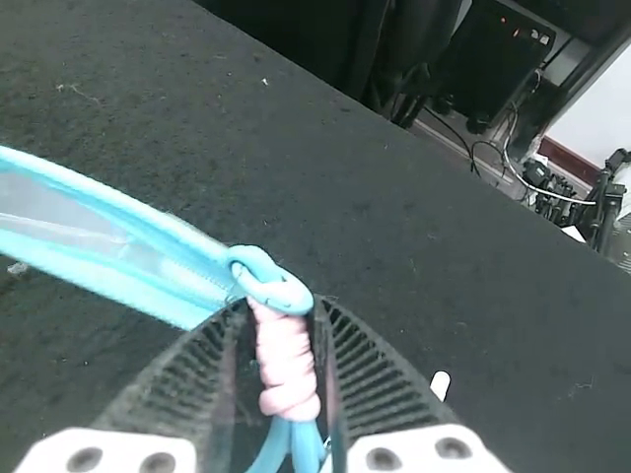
The range from the camera to the spot at <374, 159> is 42 cm.
Measured from the camera, the spot at <224, 230> is 35 cm away.
Along the camera's viewing axis, the spot at <523, 147> is 175 cm out.
From the look of it, the spot at <521, 373> is 34 cm from the camera.
The camera is separated from the spot at <316, 342> by 12 cm.
The nearer to the camera, of the spot at <203, 419> and the spot at <354, 236>, is the spot at <203, 419>.
